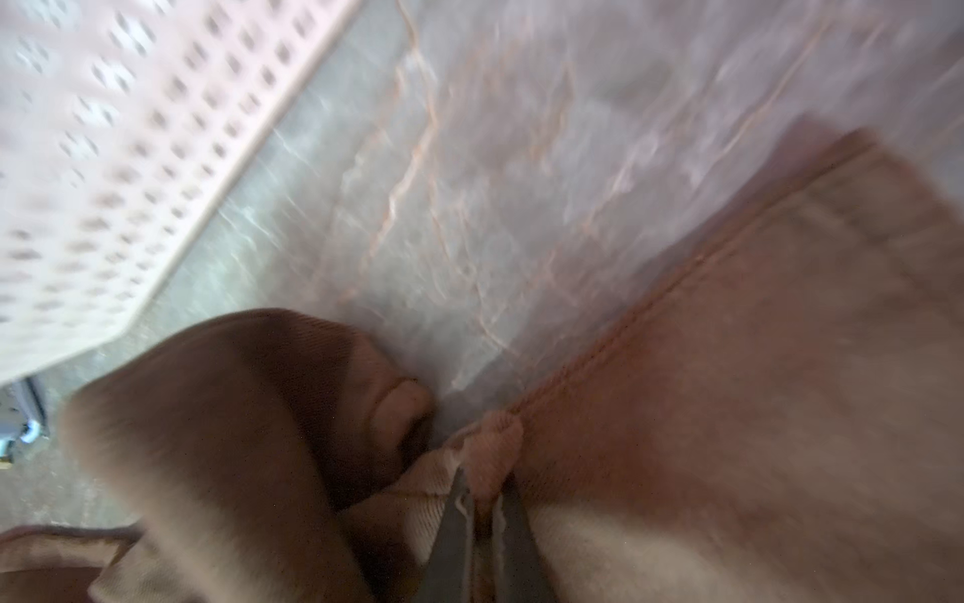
Q1. Pushed sideways the short way to the frame's border, which border does the cloth at pixel x=738, y=501 hit, left or right?
A1. right

Q2. Would the white perforated basket at pixel x=145, y=91 sit on the right once the photo is rotated through 180 degrees?
A2. yes

